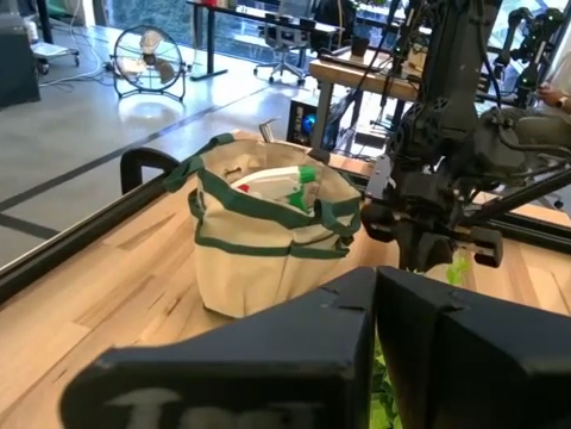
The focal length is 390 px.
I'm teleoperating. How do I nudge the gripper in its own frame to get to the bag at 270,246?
left by 76mm / down by 91mm / forward by 231mm
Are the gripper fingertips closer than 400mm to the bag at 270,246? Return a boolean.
true
